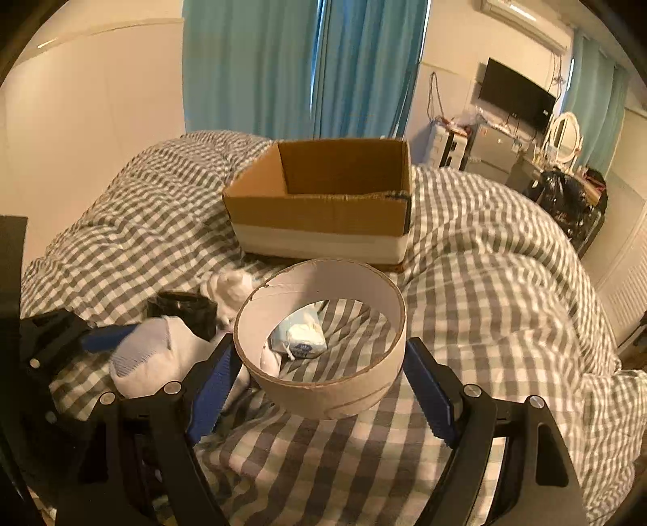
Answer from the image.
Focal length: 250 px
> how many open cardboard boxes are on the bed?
There is one open cardboard box on the bed.
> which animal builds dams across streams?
Beavers build dams across streams.
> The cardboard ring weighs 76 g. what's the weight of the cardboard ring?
76 g
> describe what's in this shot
A gripper is at a cardboard ring over a checkered bed, with an open cardboard box, white socks and a small pack on the covers and a TV in the background.
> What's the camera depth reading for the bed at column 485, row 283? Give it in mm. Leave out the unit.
211
